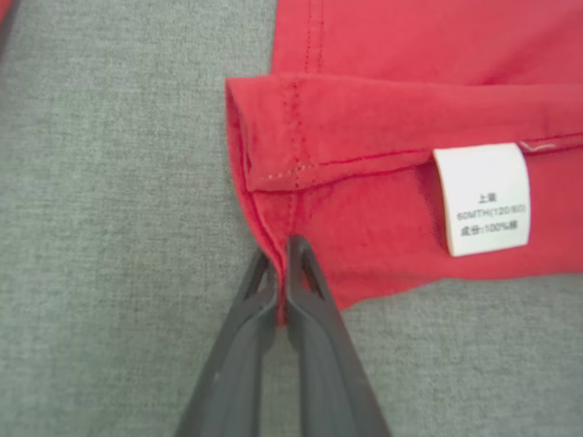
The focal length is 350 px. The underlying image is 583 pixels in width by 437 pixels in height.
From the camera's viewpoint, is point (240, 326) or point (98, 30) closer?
point (240, 326)

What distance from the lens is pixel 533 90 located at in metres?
0.110

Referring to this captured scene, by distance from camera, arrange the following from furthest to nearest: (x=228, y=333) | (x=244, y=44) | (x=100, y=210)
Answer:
(x=244, y=44), (x=100, y=210), (x=228, y=333)

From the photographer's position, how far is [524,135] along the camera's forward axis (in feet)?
0.346

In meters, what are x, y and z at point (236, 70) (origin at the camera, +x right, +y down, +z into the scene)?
(-0.018, -0.049, 0.112)

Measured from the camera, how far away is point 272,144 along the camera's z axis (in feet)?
0.304

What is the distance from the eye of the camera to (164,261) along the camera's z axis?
94 mm

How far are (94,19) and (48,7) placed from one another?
0.018 metres

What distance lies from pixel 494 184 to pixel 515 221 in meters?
0.012

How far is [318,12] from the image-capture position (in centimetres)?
12.2

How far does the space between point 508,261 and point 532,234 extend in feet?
0.038

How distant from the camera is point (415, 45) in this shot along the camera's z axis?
122 mm

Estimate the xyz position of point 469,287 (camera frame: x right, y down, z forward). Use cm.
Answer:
(5.1, 2.0, 10.3)

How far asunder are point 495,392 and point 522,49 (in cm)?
11.5

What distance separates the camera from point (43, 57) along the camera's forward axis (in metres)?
0.107

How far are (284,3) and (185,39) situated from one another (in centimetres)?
3.8

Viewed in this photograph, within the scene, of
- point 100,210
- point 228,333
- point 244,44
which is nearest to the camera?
point 228,333

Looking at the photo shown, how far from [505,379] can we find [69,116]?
0.148 meters

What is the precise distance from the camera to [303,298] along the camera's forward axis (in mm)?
77

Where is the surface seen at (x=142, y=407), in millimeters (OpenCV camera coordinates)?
(-37, 47, 86)

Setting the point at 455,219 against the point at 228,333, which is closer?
the point at 228,333

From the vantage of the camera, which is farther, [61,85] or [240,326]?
[61,85]

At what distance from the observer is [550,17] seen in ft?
0.431
